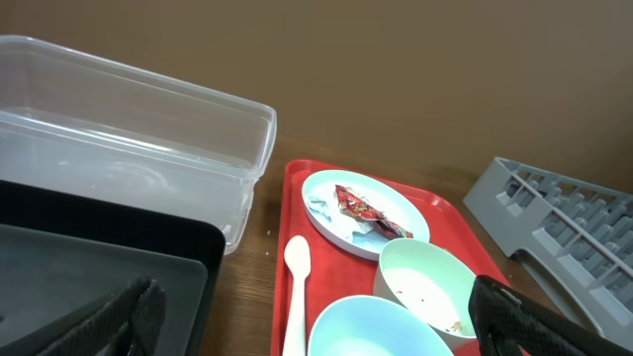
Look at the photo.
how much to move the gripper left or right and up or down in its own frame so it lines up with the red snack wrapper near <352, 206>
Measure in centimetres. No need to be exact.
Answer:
4 cm to the right; 13 cm down
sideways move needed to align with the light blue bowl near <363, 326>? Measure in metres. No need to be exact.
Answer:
0.04 m to the right
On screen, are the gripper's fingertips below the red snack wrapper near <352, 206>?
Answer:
yes
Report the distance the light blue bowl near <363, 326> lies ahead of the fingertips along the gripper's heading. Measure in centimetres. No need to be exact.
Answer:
12 cm
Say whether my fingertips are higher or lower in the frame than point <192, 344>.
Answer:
higher
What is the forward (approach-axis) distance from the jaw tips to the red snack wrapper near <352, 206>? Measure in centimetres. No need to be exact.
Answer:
27 cm
